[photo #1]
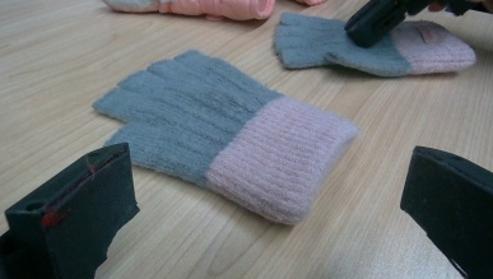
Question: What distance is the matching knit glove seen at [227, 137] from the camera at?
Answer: 0.155 m

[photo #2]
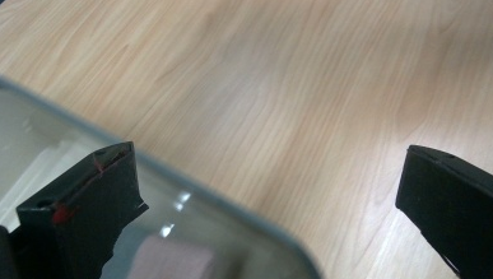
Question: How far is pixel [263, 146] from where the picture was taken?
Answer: 0.239 m

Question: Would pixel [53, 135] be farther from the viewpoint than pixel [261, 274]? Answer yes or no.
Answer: yes

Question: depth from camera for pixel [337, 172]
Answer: 0.225 m

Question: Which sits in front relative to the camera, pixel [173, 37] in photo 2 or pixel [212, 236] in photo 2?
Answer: pixel [212, 236] in photo 2

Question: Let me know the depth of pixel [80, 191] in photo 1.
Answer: 0.064 m

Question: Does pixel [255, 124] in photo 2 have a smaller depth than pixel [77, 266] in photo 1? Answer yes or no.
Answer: no

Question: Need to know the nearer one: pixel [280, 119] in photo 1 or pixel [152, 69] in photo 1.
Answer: pixel [280, 119] in photo 1

